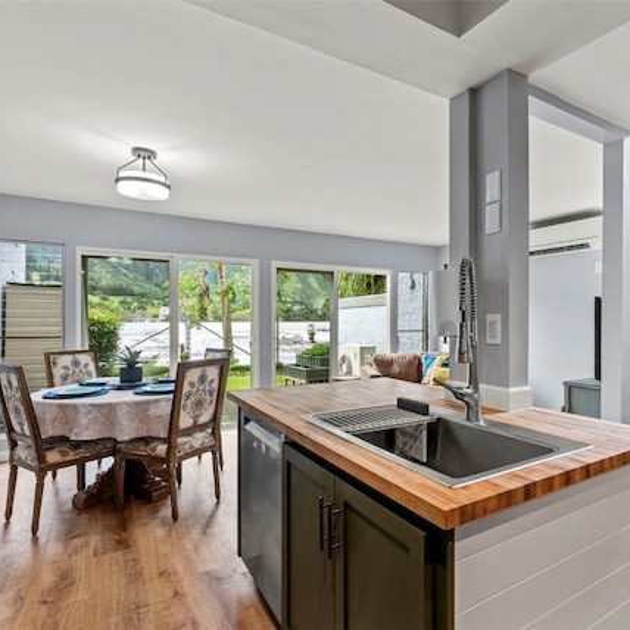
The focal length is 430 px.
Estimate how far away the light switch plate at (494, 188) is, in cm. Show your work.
Edges: (493, 171), (493, 202)
True span ≈ 13.7 cm
Span in pixels = 202 - 171 = 31 px
Depth = focal length * true span / span in pixels = 430 * 13.7 / 31 = 190.0 cm
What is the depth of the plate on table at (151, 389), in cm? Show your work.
Edges: (133, 390), (174, 388)
True span ≈ 27.4 cm
Span in pixels = sqrt((174 - 133)^2 + (390 - 388)^2) = 41 px
Depth = focal length * true span / span in pixels = 430 * 27.4 / 41 = 287.4 cm
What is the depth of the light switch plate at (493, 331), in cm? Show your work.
Edges: (493, 313), (493, 345)
True span ≈ 13.7 cm
Span in pixels = 345 - 313 = 32 px
Depth = focal length * true span / span in pixels = 430 * 13.7 / 32 = 184.1 cm
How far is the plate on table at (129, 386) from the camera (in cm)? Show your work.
Edges: (111, 386), (146, 385)
True span ≈ 24.8 cm
Span in pixels = sqrt((146 - 111)^2 + (386 - 385)^2) = 35 px
Depth = focal length * true span / span in pixels = 430 * 24.8 / 35 = 304.7 cm
